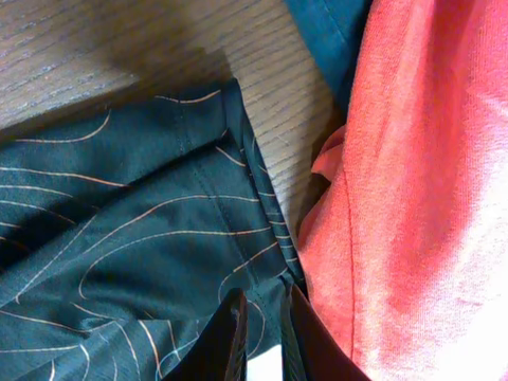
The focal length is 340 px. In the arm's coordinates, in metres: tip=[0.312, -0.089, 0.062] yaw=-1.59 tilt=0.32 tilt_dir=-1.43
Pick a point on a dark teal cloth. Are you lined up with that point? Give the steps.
Dark teal cloth: pixel (333, 31)
Going straight down, the gripper lands at: (214, 212)
Offset right in the picture ≈ 0.049 m
Offset up in the picture ≈ 0.075 m
Picture right, in the arm's axes = (cos(yaw), sin(yaw)) = (cos(-1.59), sin(-1.59)) = (-0.019, -1.000)
Picture up, in the arm's axes = (-sin(yaw), cos(yaw)) = (1.000, -0.019)
Move = offset right × picture right + offset up × picture up = 0.049 × (-0.019, -1.000) + 0.075 × (1.000, -0.019) = (0.074, -0.050) m
New position = tip + move = (0.312, -0.089) + (0.074, -0.050) = (0.386, -0.139) m
Distance to move = √(0.074² + (-0.050)²) = 0.089 m
Lined up (within 0.02 m)? 0.089 ≥ 0.02, so no
